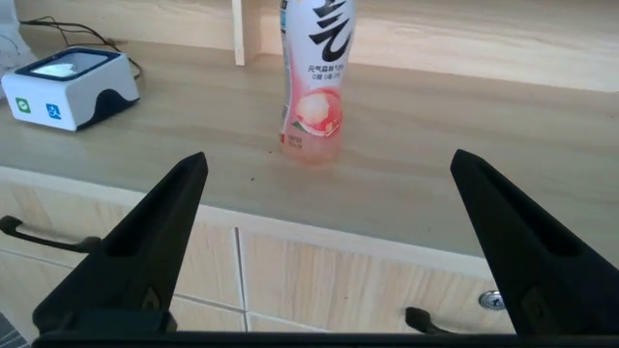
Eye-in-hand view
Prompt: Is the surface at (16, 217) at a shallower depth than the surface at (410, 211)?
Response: no

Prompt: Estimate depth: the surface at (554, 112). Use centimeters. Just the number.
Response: 49.8

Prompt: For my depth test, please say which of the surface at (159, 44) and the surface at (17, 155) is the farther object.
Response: surface at (159, 44)

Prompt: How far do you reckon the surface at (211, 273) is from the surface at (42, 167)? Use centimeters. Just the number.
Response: 22.7

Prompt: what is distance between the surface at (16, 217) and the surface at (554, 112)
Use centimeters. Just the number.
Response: 79.0

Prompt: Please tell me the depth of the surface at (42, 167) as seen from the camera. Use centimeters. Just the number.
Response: 35.5

